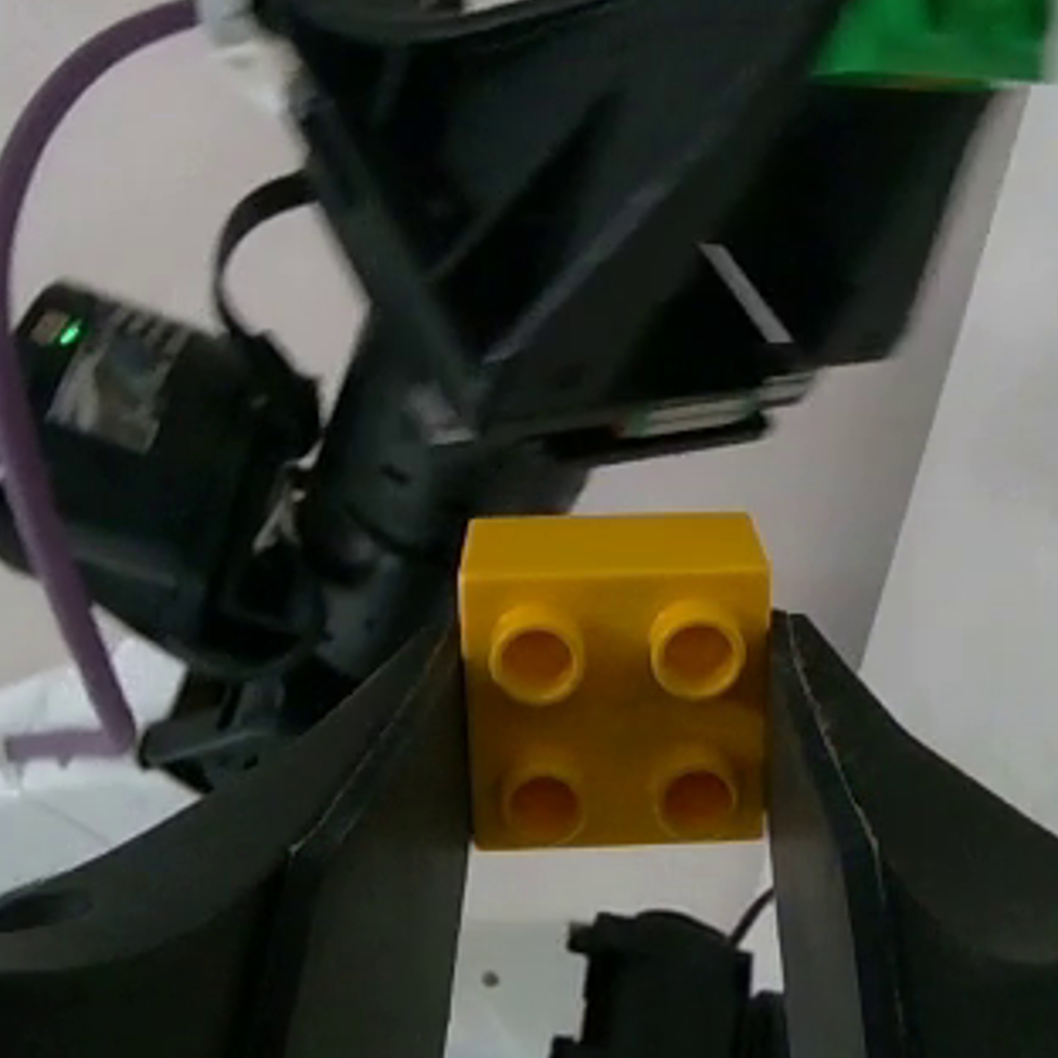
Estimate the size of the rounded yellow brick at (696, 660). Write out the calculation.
Physical size: about 1.0 cm
Edges: (696, 601), (696, 700)
Size in the image = 700 - 601 = 99 px
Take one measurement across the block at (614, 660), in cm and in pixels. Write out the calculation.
Physical size: about 3.4 cm
Edges: (612, 515), (618, 841)
Size in the image = sqrt((618 - 612)^2 + (841 - 515)^2) = 326 px
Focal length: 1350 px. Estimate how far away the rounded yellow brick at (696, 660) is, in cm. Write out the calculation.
Depth = focal length * physical size / size in the image = 1350 * 1.0 / 99 = 13.6 cm
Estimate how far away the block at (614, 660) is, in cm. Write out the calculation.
Depth = focal length * physical size / size in the image = 1350 * 3.4 / 326 = 14.1 cm
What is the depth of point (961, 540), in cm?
64.8
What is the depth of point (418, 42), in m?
0.210
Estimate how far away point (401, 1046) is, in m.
0.102
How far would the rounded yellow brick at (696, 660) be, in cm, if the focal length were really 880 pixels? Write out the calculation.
Depth = focal length * physical size / size in the image = 880 * 1.0 / 99 = 8.9 cm
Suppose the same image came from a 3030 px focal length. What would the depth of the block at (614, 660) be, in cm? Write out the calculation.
Depth = focal length * physical size / size in the image = 3030 * 3.4 / 326 = 31.6 cm
